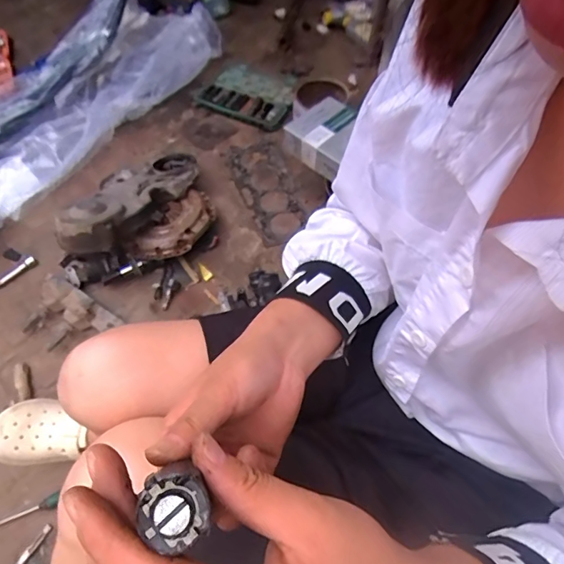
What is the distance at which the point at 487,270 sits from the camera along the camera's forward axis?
231 mm

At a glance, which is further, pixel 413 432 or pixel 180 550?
pixel 413 432

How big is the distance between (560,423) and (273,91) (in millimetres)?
1274

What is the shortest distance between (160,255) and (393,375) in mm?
711

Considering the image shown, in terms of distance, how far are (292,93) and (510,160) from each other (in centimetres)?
121.5

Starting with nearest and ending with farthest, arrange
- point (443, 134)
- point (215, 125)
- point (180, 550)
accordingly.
point (180, 550) < point (443, 134) < point (215, 125)

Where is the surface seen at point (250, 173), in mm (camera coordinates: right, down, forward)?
(-83, -291, 1176)

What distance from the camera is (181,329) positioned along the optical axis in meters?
0.42

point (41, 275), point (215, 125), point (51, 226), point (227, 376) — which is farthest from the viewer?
point (215, 125)

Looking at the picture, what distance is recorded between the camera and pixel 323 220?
0.43m

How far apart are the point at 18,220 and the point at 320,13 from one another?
3.909 ft

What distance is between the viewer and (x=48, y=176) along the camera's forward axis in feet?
3.70

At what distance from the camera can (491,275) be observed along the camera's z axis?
0.23 m

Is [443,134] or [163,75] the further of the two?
[163,75]

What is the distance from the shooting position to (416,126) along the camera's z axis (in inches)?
10.68

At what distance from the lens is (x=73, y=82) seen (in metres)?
1.28

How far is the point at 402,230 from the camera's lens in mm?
308

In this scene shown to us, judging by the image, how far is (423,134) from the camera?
26.6 cm

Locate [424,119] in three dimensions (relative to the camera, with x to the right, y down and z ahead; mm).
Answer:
(87, -99, 268)

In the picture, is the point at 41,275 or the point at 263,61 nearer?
the point at 41,275

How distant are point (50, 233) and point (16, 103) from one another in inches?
17.72

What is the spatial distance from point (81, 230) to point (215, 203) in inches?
13.79

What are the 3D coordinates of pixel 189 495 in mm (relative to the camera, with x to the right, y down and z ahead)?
(-33, 77, 159)
